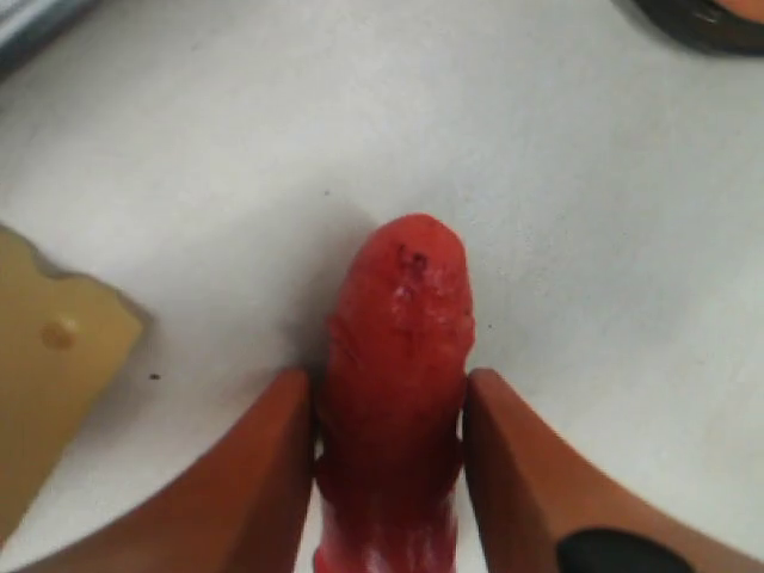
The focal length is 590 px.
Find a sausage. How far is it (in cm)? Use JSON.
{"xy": [400, 300], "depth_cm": 9.6}
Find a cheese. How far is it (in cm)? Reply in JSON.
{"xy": [48, 346], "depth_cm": 9.5}
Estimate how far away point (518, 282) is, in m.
0.13
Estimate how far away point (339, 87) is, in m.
0.11
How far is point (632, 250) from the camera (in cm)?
13.9
